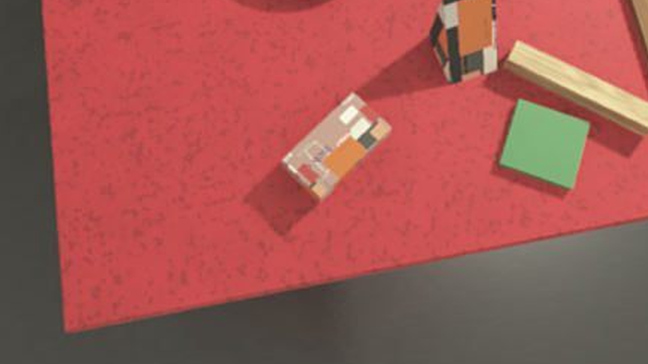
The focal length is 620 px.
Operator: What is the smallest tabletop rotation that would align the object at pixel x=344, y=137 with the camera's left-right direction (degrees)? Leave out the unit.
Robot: 45
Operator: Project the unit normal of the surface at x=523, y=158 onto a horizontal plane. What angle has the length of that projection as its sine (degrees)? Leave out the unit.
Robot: 0
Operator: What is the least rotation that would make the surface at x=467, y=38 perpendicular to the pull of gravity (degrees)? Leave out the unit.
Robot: 54
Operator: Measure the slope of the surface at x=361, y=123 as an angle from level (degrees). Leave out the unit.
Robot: 0
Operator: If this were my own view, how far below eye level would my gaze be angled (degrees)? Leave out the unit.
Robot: 77
